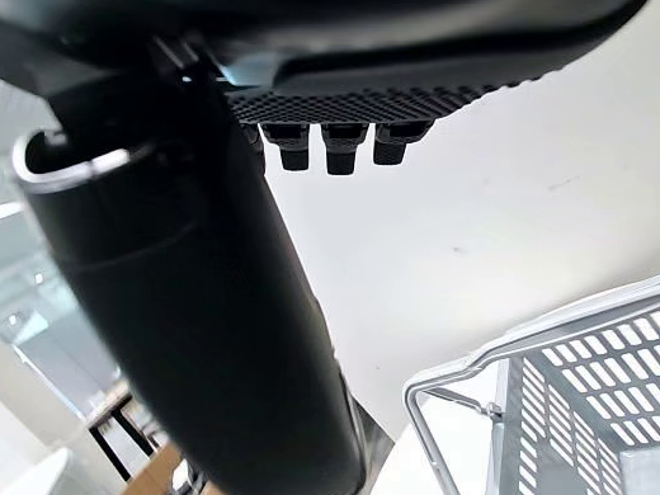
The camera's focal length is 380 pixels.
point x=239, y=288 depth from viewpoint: 6 cm
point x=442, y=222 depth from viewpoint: 72 cm
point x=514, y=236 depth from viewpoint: 69 cm
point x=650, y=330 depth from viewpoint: 36 cm
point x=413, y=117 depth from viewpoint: 9 cm
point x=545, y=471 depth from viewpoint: 34 cm
